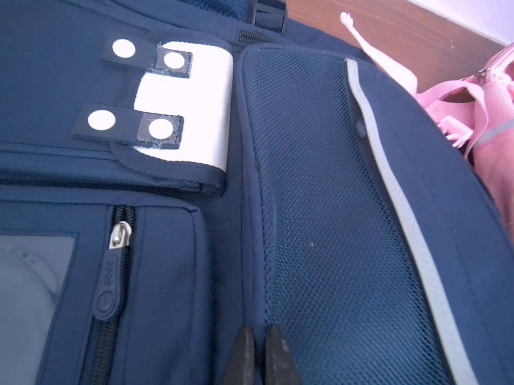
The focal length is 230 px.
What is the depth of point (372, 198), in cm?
12.1
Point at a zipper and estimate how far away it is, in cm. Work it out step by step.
Pixel: (111, 287)
Edge pixels: (95, 292), (125, 298)
Size in the image = √((125 − 95)² + (298 − 292)²) = 31 px
True size ≈ 1.5 cm
Distance = focal length × true size / size in the image = 230 × 1.5 / 31 = 11.1 cm
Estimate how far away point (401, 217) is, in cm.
11.6
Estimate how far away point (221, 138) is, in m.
0.154
